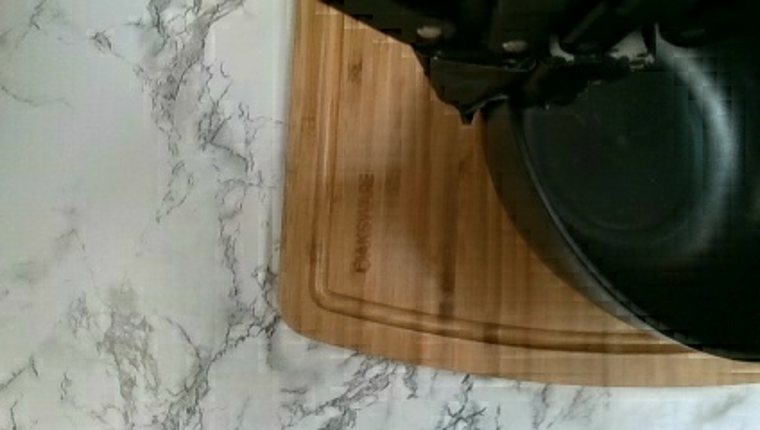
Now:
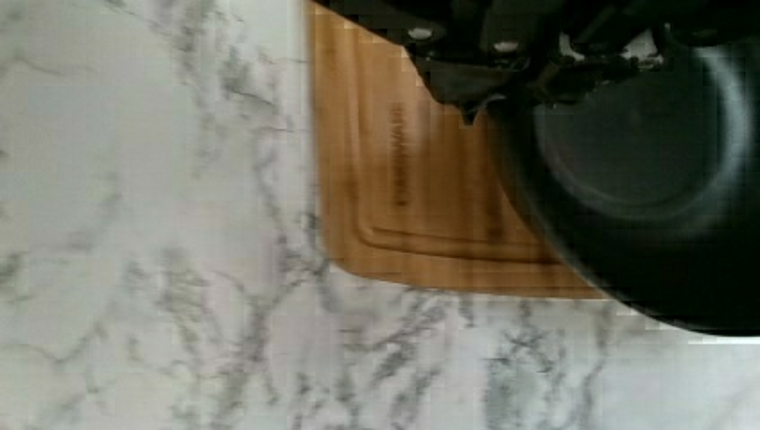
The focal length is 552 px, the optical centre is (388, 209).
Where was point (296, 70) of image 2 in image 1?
[274, 130]
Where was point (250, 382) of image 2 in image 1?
out of view
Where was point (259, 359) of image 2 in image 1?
[194, 411]
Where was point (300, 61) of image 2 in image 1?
[278, 122]
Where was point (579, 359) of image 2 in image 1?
out of view
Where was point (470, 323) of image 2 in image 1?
[413, 394]
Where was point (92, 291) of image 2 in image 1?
[31, 324]
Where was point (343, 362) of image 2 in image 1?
[281, 423]
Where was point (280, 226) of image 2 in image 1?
[236, 279]
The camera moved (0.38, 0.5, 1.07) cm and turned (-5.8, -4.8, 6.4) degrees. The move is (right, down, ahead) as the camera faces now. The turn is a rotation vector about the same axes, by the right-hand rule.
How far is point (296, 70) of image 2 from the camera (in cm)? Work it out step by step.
In image 1: (274, 130)
Lens distortion: small
Corrected for the turn = (274, 130) rotated by (5.8, 4.8, -6.4) degrees = (309, 84)
Parallax in y = 84 - 70 = 14 px
Pixels from centre = 84 - 209 = -125 px
Depth = (focal length * move down - pixels from centre * move ahead) / parallax = (552 * 0.5 - (-125) * 1.07) / 14 = (276 - (-133.75)) / 14 = 409.75 / 14 = 29.3 cm
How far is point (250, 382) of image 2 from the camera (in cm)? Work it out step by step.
In image 1: out of view, so can't triangulate
Estimated depth ≈ 28.1 cm
